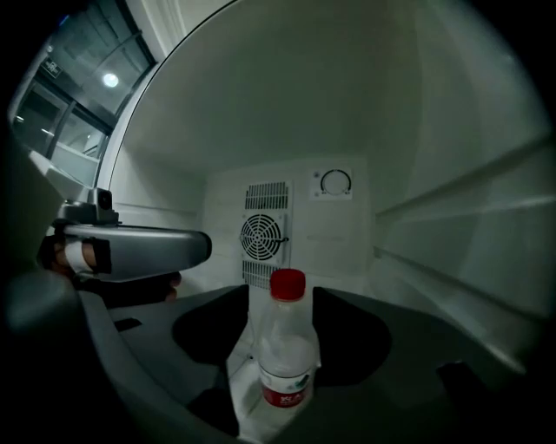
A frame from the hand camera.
Input: Depth to the dial at (335,182), please. I need it in cm. A rough figure will do. Just the number.
Output: 19
Input: From the camera, how far is pixel (268,200)? I need it in cm. A rough figure will do. Just the number.
Output: 23
Input: Order pixel (243,267) and pixel (343,288) by distance to the camera: which is closest?
Output: pixel (343,288)
Input: Tell me the distance from the viewpoint to pixel (321,212). I need it in cm. A rough figure will do. Just the number.
Output: 19
Input: What's the 3D distance pixel (343,288) to the dial at (335,182)? I need it in cm. A rough figure will do. Just the number.
Output: 16
Input: what is distance between pixel (377,180) and the round fan grille at (263,234)
I need it in cm. A rough figure will do. Just the number.
Output: 19
Input: Estimate the camera's range to the round fan grille at (263,234). I need it in cm. A rough figure will do. Just the number.
Output: 22
